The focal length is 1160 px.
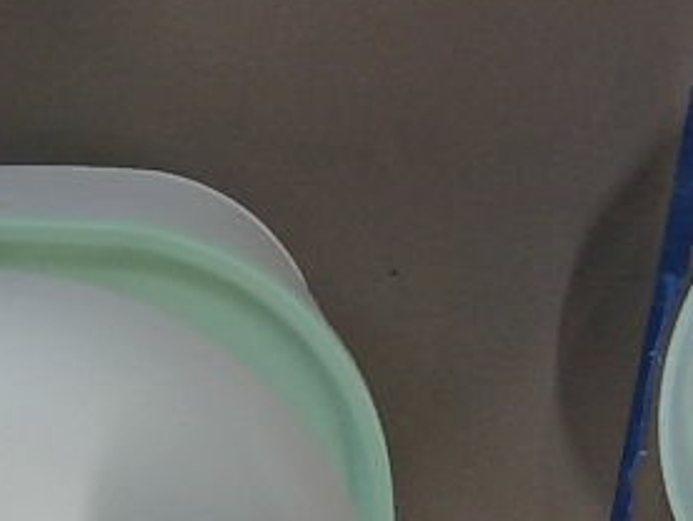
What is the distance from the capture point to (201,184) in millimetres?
368

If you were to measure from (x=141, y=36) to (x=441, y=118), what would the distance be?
3.85 inches

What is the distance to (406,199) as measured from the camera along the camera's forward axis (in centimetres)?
37.6

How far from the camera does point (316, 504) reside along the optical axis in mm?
167

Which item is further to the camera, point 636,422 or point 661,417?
point 636,422

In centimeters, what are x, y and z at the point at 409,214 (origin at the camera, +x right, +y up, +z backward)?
(2.0, 1.5, -37.7)

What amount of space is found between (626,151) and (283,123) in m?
0.111

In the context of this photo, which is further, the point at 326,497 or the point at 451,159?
the point at 451,159

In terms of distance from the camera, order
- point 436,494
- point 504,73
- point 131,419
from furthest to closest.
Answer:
point 436,494 > point 504,73 > point 131,419

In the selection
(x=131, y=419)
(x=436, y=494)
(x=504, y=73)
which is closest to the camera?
(x=131, y=419)

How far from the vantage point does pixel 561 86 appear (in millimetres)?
374

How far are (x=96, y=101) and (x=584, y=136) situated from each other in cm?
15.6

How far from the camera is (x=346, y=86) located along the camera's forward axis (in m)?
0.367

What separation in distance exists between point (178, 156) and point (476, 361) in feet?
0.393

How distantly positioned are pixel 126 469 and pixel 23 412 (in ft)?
0.055

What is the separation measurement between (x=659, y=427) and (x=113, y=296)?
0.269 meters

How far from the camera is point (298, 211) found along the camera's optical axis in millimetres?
374

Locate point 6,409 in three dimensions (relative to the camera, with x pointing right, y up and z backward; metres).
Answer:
(-0.048, -0.021, -0.159)

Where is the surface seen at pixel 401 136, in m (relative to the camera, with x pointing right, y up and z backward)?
(0.017, 0.039, -0.372)

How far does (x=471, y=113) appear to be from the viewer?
373mm

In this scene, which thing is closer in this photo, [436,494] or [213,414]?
[213,414]

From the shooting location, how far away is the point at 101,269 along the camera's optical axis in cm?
20.4

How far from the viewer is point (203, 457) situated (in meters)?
0.160
